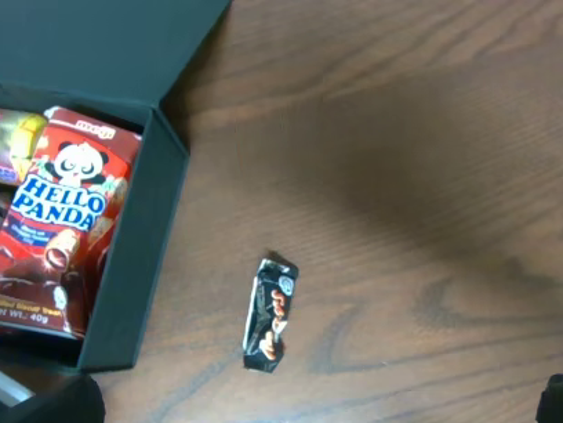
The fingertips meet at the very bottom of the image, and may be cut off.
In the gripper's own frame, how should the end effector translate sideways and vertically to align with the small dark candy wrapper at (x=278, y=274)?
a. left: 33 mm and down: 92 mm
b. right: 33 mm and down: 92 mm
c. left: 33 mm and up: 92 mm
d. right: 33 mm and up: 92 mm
a.
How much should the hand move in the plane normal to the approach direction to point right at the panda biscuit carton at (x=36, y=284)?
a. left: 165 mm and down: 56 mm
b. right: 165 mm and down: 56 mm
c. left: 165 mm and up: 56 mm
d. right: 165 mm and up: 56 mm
a.
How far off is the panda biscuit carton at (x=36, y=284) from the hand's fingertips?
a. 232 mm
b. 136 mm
a.
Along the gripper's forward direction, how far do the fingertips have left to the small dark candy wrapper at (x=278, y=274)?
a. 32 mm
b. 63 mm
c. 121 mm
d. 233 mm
d.
